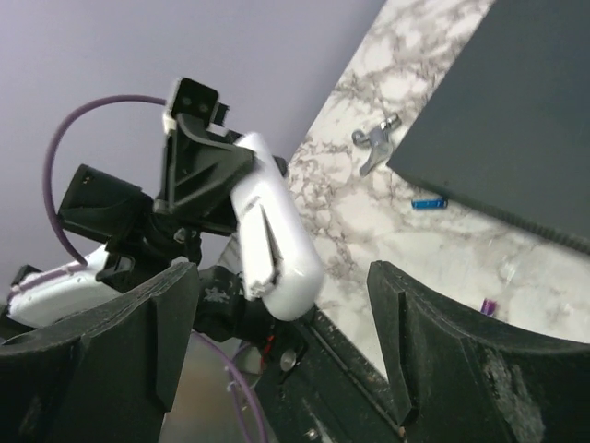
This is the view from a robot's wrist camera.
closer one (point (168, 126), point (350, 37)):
point (168, 126)
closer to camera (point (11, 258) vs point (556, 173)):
point (556, 173)
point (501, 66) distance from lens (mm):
378
